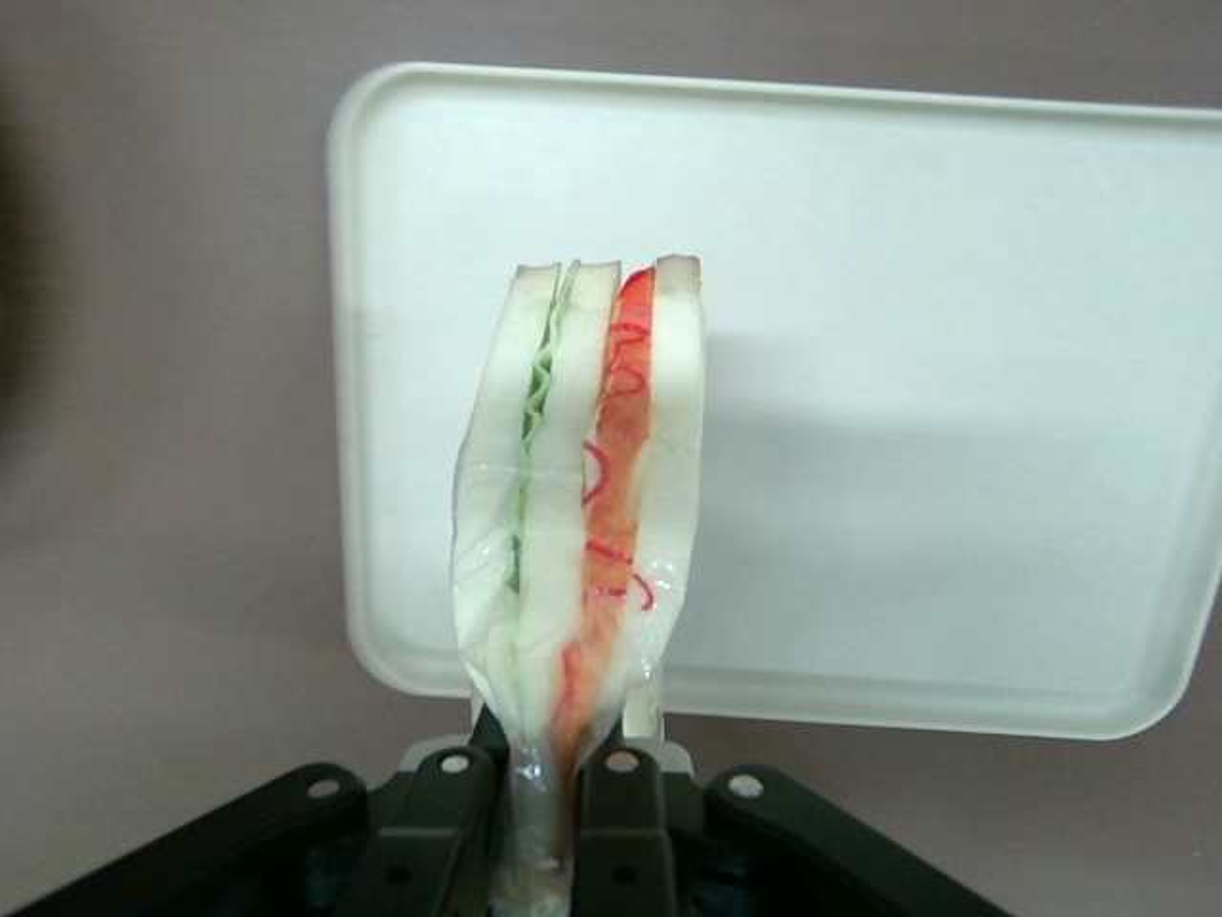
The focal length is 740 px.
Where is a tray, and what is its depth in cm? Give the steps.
Position in the image: (955, 381)
Edges: (753, 717), (791, 86)
Apparent size = sqrt((791 - 753)^2 + (717 - 86)^2) = 632 px
Physical size: about 27.2 cm
Distance = focal length * physical size / apparent size = 740 * 27.2 / 632 = 31.8 cm
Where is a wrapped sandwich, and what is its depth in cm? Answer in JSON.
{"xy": [579, 526], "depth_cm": 13.3}
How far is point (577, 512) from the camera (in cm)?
13.4
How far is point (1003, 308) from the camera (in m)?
0.298
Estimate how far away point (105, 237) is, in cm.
30.5
